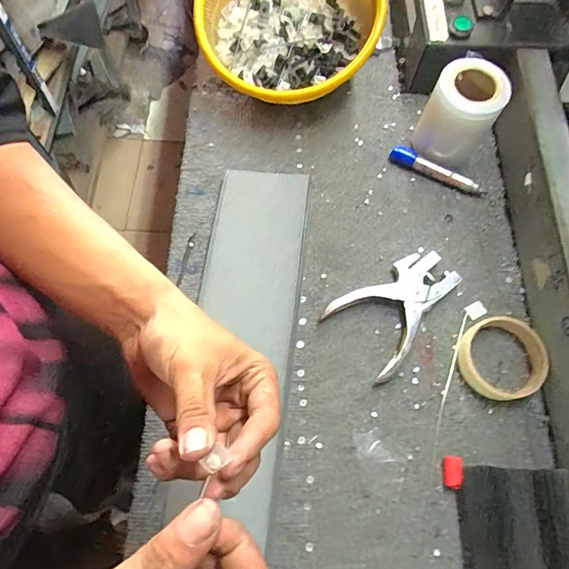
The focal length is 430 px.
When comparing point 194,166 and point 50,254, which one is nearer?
point 50,254

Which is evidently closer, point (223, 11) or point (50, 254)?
point (50, 254)

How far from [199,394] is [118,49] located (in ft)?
6.324

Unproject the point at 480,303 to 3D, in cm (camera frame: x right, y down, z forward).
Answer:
(22.4, 2.2, 49.0)

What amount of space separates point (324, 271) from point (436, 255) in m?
0.132

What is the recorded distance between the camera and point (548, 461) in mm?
426

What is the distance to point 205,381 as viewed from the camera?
256mm

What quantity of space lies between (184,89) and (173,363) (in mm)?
1708

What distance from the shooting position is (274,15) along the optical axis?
57.5 centimetres

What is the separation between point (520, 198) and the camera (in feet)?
1.689

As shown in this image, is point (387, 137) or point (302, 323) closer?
point (302, 323)

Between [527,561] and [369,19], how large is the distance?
0.681m

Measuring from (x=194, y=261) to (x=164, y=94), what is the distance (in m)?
1.531

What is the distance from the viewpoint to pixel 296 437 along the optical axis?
0.431m

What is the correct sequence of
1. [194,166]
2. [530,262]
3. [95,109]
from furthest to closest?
1. [95,109]
2. [194,166]
3. [530,262]

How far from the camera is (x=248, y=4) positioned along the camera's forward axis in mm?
574

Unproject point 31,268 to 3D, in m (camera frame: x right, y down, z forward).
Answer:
(-0.186, -0.012, 0.316)

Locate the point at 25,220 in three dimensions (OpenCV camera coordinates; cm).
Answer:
(-18.8, -4.7, 31.2)

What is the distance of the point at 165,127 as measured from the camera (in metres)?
1.764

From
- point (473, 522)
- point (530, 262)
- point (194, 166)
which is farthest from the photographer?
point (194, 166)

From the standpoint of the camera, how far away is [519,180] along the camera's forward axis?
0.513 meters

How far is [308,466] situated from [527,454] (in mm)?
220

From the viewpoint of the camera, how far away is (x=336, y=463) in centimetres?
42.6
